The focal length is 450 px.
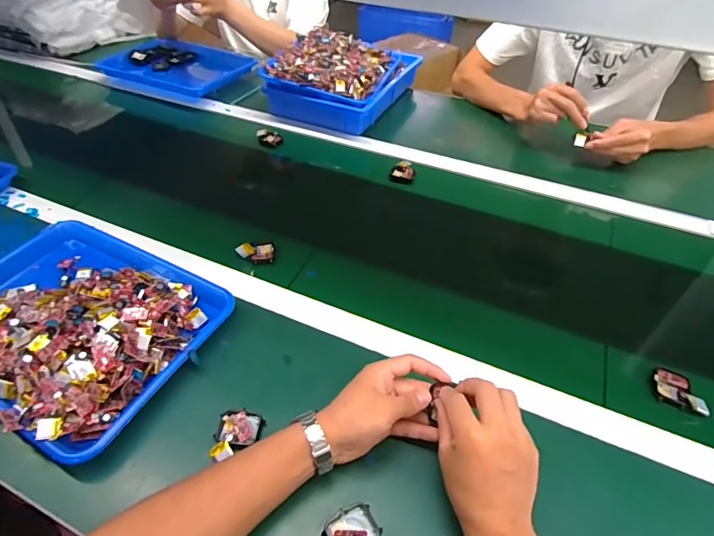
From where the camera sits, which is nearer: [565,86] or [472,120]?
[565,86]

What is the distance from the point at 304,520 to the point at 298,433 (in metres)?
0.080

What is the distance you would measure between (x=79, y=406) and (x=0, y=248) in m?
0.357

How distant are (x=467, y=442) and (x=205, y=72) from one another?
112.4cm

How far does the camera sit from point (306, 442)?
1.311ft

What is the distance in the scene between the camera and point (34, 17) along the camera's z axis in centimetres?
104.8

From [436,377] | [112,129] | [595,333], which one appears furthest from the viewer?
[112,129]

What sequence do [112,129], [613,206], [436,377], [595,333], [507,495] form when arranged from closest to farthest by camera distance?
1. [507,495]
2. [436,377]
3. [613,206]
4. [595,333]
5. [112,129]

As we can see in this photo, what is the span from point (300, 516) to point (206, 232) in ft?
2.441

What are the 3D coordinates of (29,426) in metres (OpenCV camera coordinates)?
(-0.320, 0.155, 0.426)

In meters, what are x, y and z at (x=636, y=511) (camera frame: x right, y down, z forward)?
(0.274, 0.239, 0.450)

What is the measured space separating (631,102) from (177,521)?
115.0 centimetres

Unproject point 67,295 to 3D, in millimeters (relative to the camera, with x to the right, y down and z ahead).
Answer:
(-353, 33, 532)

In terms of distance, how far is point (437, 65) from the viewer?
244.4cm

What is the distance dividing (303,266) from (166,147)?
1130 millimetres

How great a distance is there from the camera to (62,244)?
2.074 feet

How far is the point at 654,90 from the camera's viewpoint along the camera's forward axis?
980 millimetres

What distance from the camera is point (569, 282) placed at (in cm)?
102.6

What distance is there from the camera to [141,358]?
0.489 meters

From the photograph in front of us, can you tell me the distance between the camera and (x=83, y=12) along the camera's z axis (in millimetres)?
1116

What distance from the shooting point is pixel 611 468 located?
48.3 centimetres

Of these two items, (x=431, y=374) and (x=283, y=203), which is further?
(x=283, y=203)

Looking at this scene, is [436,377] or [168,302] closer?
[436,377]
